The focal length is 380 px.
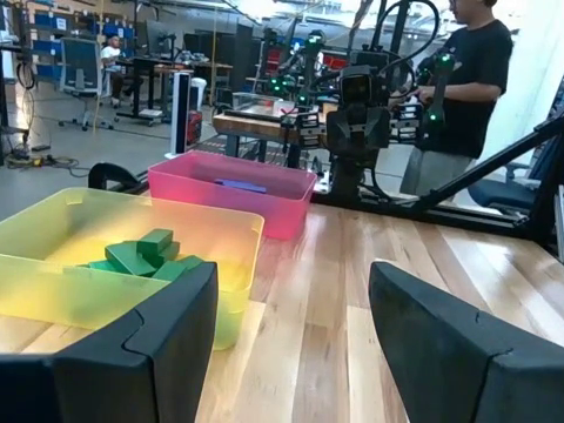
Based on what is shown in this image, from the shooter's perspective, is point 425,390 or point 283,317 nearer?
point 425,390

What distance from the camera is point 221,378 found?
30.9 cm

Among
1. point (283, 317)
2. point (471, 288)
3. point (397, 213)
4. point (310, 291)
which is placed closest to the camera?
point (283, 317)

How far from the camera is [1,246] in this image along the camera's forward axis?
36.4cm

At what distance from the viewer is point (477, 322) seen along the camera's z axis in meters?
0.07

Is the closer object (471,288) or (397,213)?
(471,288)

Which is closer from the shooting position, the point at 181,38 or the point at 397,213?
the point at 397,213

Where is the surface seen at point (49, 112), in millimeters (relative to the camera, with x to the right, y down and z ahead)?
(-2798, -1196, 4434)

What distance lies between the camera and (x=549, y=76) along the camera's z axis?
3.27 metres

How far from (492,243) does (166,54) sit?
463.6 cm

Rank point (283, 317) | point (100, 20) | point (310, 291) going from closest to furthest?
point (283, 317) → point (310, 291) → point (100, 20)

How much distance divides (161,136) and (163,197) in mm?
4479

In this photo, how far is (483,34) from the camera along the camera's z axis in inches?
60.12

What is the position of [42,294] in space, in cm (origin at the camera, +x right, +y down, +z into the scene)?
(-21.0, 7.3, 32.2)

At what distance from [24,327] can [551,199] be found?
813 mm

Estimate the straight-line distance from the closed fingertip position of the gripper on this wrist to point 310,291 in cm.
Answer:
35.1

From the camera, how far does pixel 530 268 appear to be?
602mm

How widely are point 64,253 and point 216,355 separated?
25.3cm

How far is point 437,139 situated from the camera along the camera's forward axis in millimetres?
1664

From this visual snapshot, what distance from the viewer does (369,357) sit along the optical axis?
1.181ft

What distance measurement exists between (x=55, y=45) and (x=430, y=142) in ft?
14.12

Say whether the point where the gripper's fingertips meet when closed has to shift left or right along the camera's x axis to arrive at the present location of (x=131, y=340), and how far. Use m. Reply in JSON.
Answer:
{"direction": "left", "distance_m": 0.030}

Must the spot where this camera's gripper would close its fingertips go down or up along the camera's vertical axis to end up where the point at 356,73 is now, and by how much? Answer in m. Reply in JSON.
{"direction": "up", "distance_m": 0.220}

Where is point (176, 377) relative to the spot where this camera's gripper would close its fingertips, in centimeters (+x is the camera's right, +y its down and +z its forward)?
(-2.4, 1.1, -4.0)

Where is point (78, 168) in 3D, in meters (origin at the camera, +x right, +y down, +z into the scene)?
(-1.856, -0.390, 3.364)

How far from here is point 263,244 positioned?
55.3 centimetres

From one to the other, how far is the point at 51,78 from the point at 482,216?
15.965 ft
